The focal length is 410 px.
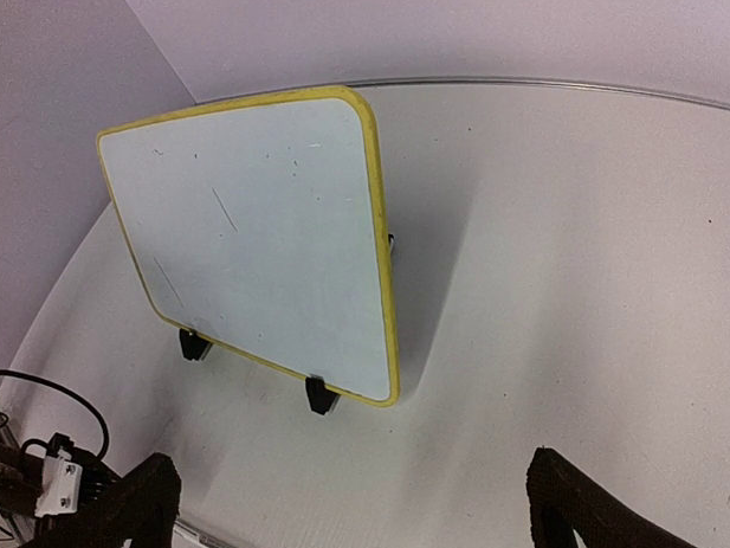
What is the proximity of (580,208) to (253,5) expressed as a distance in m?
0.580

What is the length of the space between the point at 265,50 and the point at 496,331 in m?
0.617

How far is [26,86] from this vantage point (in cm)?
48.8

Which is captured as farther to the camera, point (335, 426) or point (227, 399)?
point (227, 399)

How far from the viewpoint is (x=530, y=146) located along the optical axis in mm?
403

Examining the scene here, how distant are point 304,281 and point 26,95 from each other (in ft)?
2.227

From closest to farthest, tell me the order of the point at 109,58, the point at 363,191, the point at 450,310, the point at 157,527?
the point at 157,527 < the point at 363,191 < the point at 450,310 < the point at 109,58

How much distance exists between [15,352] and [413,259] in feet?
2.393

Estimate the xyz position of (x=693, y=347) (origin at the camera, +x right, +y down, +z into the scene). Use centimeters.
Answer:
(25.4, 5.6, 24.1)

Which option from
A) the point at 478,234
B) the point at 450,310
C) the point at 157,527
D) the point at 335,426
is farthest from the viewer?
the point at 478,234

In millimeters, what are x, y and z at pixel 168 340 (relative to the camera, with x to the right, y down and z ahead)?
(-221, 75, 419)

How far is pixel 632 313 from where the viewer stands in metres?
0.274

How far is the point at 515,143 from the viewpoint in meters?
0.411

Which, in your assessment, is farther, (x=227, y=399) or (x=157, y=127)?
(x=227, y=399)

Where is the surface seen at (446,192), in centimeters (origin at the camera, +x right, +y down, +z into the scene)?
(8.3, -8.3, 40.4)

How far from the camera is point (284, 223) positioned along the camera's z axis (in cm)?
24.0

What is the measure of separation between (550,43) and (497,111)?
0.449 feet

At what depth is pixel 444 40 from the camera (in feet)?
1.658

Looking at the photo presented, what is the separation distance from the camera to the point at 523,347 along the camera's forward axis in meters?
0.293

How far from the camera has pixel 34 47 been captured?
0.477 m

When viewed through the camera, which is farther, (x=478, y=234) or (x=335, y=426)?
(x=478, y=234)

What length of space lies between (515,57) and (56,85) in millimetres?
771

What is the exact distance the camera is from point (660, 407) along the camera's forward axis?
23.0 centimetres
